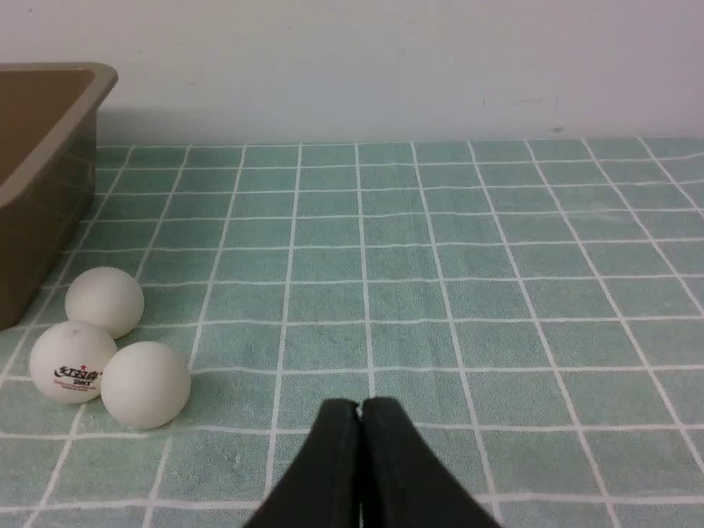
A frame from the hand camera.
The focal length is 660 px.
[INFO] nearer the camera, the trio at (72, 363) or the spot at (315, 207): trio at (72, 363)
[INFO] the spot at (656, 58) depth (from camera) (cm): 54
[INFO] range the spot at (272, 501) to the trio at (72, 363) (cm): 25
[INFO] Distance (the spot at (531, 154), the spot at (421, 298)) (cm): 21
[INFO] depth at the spot at (272, 501) (cm): 8
[INFO] distance to the spot at (531, 154) minus distance to the spot at (125, 449) (cm): 23
[INFO] the spot at (123, 289) depth value (cm): 35
